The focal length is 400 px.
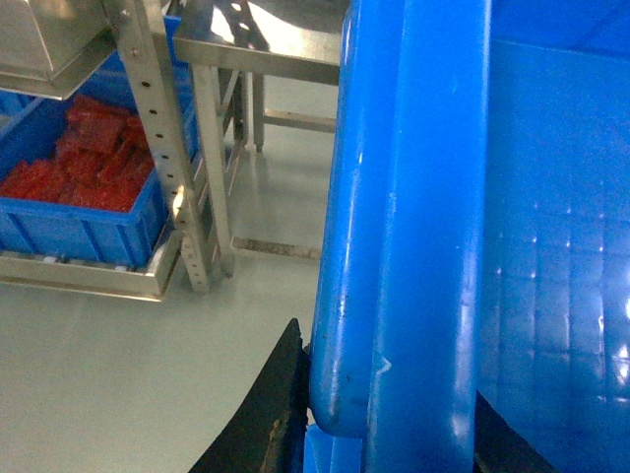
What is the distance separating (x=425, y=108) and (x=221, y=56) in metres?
0.605

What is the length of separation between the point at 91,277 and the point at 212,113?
440 millimetres

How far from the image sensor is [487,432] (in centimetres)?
6.4

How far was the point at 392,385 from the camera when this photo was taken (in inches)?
2.46

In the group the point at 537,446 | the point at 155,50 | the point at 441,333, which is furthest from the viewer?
the point at 155,50

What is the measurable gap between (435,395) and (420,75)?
5.3 cm

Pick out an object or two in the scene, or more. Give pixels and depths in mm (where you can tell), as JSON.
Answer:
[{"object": "blue box", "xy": [79, 226], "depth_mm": 751}, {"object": "metal tabletop", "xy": [266, 38]}]

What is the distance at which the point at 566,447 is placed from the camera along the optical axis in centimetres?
21.3

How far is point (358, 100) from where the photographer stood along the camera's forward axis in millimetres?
75

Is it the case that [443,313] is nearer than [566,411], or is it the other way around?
[443,313]

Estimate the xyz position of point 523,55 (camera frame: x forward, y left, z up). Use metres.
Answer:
(0.256, -0.128, 0.123)

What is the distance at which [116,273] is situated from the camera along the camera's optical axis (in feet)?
2.685

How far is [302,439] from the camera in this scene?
0.253ft

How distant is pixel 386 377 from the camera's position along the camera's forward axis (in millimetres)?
63

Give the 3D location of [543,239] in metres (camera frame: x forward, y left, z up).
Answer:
(0.233, -0.129, 0.003)

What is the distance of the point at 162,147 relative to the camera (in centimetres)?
71.5

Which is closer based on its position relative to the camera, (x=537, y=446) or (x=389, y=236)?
(x=389, y=236)

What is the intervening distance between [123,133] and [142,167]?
123 mm
